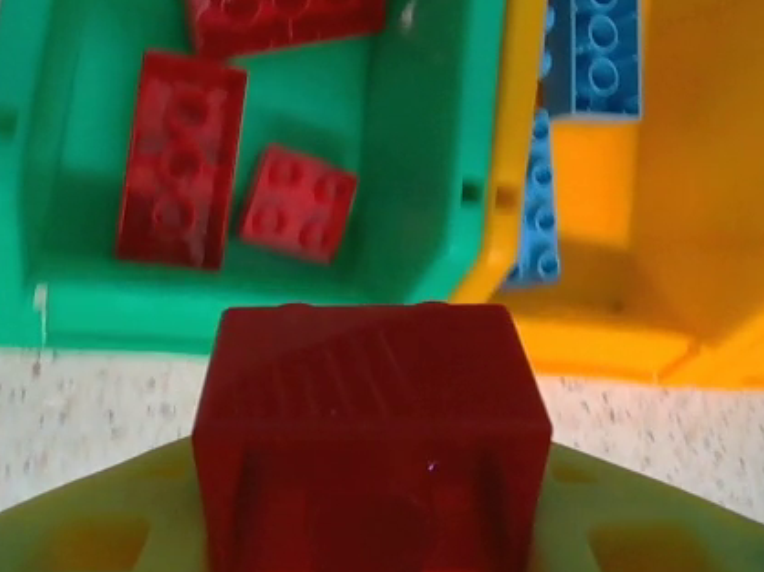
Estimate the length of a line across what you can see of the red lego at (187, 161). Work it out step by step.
True span ≈ 3.1 cm
Edges: (128, 154), (233, 168)
Span in pixels = √((233 − 128)² + (168 − 154)²) = 106 px
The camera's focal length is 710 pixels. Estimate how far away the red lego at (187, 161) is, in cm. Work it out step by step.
Depth = focal length × true span ÷ span in pixels = 710 × 3.1 ÷ 106 = 20.8 cm
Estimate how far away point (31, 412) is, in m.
0.222
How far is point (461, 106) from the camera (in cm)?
18.5
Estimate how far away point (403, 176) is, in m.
0.215
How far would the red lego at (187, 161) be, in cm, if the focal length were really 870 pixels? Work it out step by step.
Depth = focal length × true span ÷ span in pixels = 870 × 3.1 ÷ 106 = 25.4 cm
